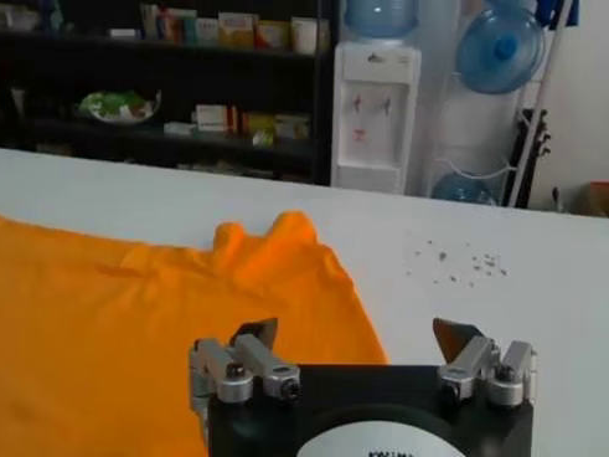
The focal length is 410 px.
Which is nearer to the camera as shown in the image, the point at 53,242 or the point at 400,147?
the point at 53,242

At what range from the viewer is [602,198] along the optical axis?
1.70 m

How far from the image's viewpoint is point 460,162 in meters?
1.83

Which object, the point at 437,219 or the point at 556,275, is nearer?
the point at 556,275

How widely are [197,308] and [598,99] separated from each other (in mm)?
1858

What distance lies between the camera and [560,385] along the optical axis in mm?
318

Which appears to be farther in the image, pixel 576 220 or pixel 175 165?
pixel 175 165

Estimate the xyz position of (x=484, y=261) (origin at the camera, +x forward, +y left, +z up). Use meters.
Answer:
(0.467, -0.214, -0.039)

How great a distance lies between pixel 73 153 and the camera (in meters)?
2.32

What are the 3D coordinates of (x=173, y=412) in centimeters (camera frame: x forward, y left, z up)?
(30.9, 9.7, -13.7)

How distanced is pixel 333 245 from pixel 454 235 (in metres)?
0.16

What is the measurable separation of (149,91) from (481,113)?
1551 mm

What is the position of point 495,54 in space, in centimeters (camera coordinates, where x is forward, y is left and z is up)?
(121.2, -59.3, 54.1)

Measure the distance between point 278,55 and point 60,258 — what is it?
126.9cm

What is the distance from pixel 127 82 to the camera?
79.25 inches

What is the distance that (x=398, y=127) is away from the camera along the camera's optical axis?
1.49 m

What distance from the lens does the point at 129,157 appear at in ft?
7.39

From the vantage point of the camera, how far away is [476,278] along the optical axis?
0.44 meters

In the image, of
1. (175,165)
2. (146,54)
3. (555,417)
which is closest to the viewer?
(555,417)

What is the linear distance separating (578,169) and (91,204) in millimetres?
1921

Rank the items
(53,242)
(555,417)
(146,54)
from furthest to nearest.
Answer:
1. (146,54)
2. (53,242)
3. (555,417)

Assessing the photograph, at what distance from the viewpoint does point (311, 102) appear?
184.0cm

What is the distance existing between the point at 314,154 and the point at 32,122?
1.29 m
